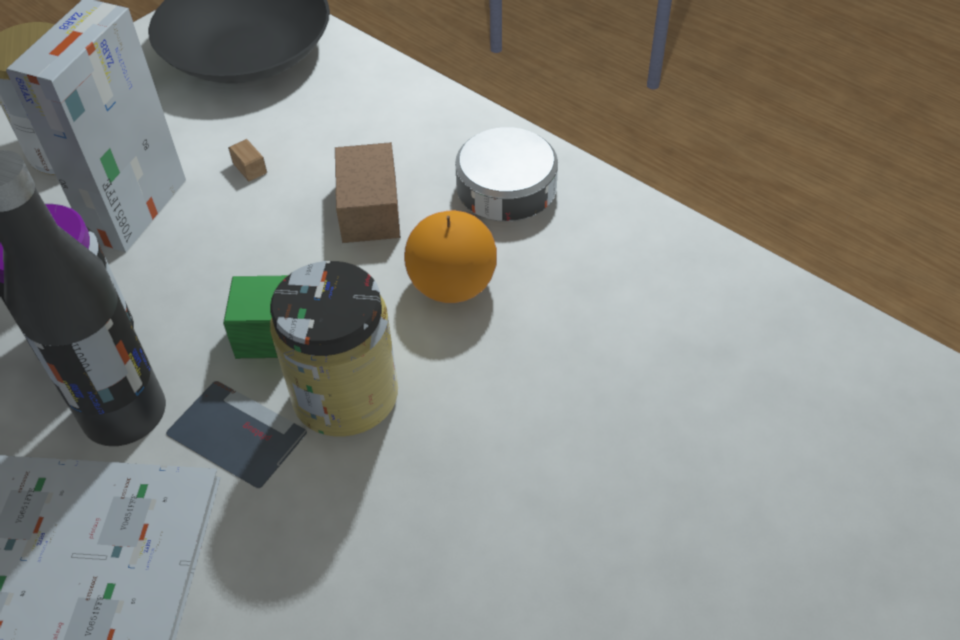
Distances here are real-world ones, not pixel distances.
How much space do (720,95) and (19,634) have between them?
1940mm

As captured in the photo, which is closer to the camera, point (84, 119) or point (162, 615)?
point (162, 615)

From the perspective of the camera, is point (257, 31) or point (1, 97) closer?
point (1, 97)

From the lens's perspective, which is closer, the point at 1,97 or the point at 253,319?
the point at 253,319

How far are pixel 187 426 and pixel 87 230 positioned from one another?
15.1cm

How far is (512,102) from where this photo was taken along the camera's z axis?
87.25 inches

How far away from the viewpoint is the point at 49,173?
86.1cm

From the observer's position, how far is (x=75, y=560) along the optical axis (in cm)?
62.5

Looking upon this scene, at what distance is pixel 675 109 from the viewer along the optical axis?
2190 mm

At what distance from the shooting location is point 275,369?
0.731 m

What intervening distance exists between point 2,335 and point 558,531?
446mm

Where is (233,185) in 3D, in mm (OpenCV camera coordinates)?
(-212, -116, 855)

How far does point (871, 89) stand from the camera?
222.1 cm

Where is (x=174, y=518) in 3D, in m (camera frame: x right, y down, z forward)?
(-0.197, 0.128, 0.642)

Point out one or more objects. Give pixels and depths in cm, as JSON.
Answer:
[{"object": "box", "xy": [366, 192], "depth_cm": 78.9}, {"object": "jar", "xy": [334, 347], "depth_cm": 61.4}]

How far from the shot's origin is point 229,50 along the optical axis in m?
0.969

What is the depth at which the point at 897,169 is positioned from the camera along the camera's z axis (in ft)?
6.748

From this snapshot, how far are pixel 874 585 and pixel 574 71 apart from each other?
181.9 cm
